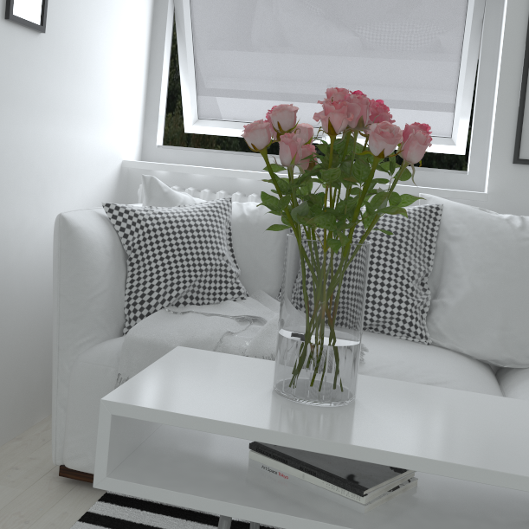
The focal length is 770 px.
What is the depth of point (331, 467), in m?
1.46
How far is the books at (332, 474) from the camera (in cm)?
146.5
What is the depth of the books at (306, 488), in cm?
146.2
